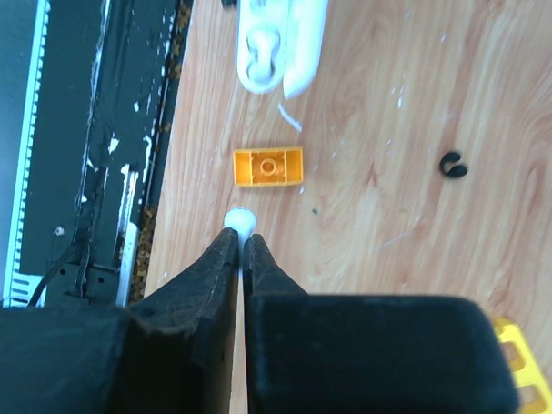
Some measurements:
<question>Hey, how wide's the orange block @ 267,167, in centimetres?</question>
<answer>The orange block @ 267,167: about 3.4cm.</answer>
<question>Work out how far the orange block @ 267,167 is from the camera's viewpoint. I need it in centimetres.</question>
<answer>That's 35.2cm.</answer>
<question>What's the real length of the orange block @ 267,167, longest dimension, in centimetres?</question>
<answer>6.3cm or so.</answer>
